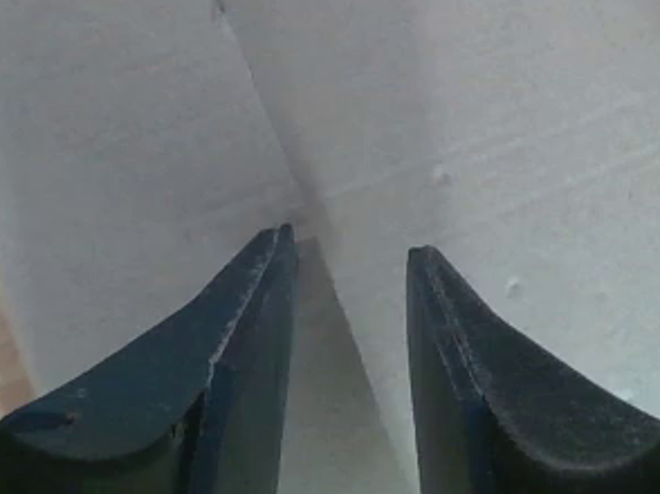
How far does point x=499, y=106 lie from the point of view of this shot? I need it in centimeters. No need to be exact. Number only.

21

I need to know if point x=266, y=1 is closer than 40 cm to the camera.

yes

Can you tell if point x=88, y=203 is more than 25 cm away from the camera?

no

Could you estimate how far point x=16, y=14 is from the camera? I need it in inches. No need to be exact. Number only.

7

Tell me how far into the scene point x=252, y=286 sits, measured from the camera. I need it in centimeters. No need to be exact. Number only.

12

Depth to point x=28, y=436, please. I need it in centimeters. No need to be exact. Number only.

7

